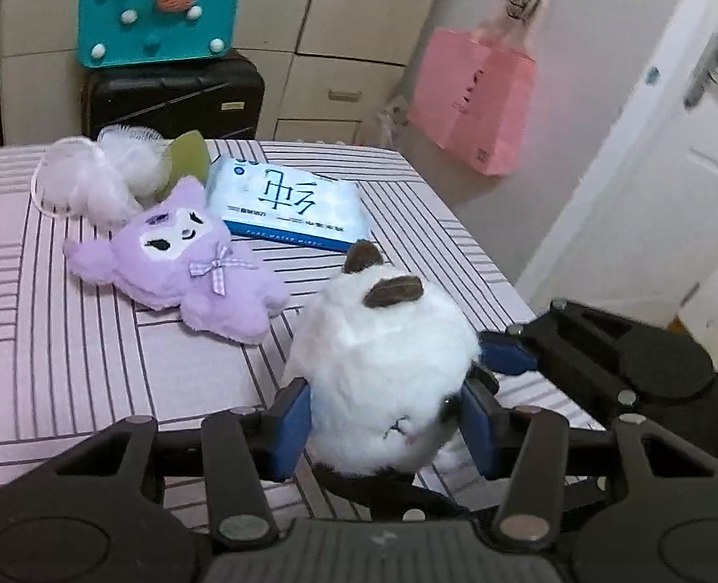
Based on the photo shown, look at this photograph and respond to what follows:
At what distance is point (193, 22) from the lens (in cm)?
73.0

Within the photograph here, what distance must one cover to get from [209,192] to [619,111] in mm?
744

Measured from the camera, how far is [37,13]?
2.207 feet

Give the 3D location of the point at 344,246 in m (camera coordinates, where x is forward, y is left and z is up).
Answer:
(0.335, 0.010, 0.032)

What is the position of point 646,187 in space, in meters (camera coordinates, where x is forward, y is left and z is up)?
(0.890, -0.625, 0.225)

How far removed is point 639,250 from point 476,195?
0.461 metres

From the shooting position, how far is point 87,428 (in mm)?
191

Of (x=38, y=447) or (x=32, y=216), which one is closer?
(x=38, y=447)

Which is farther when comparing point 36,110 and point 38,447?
point 36,110

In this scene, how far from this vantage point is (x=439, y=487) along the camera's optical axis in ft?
0.744

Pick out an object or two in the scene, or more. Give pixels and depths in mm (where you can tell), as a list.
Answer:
- black suitcase (175, 98): 778 mm
- white mesh bath puff (88, 178)
- pink striped bed cover (56, 344): 214 mm
- pink paper bag (473, 101): 950 mm
- white plush (383, 357): 144 mm
- teal tote bag (159, 11): 681 mm

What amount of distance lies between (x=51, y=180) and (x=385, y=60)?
112.6 centimetres

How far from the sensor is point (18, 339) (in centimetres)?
20.6

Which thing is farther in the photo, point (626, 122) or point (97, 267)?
point (626, 122)

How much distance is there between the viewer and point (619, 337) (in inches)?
7.36

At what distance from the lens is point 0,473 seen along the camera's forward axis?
15.7 cm

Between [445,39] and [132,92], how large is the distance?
68.5cm

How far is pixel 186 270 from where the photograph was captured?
23.8 cm
